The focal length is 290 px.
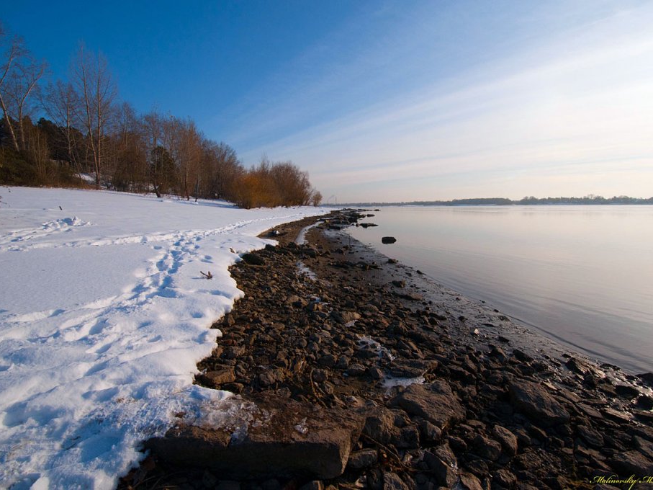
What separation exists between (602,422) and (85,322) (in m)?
6.51

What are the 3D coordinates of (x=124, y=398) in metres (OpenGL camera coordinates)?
(-1.81, -1.38, -2.74)

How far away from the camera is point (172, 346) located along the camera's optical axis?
12.5 ft

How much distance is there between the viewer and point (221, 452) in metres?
2.30

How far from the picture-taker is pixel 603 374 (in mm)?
4498

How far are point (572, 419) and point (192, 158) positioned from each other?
127 feet

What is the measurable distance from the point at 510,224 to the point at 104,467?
3968 centimetres

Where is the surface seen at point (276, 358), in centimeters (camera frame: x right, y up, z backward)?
(-70, -160, -416)

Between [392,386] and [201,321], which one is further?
[201,321]

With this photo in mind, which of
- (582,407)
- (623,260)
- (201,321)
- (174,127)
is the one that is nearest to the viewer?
(582,407)

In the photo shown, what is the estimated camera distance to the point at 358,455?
2439 millimetres

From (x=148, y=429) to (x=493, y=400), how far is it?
3.69m

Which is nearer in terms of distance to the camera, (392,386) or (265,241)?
(392,386)

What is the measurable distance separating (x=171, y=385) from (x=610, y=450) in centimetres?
443

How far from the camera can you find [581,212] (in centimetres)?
6676

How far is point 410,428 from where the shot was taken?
2775 mm

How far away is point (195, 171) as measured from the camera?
37754mm

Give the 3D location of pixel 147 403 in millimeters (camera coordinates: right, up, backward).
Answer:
(-1578, -1401, -2685)

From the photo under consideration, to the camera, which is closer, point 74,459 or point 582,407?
point 74,459

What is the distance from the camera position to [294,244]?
47.9 feet

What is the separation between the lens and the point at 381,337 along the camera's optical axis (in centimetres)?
521

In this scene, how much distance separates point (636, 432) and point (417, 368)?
2.38 m

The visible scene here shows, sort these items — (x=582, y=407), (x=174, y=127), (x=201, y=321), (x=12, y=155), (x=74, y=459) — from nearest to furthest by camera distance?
1. (x=74, y=459)
2. (x=582, y=407)
3. (x=201, y=321)
4. (x=12, y=155)
5. (x=174, y=127)
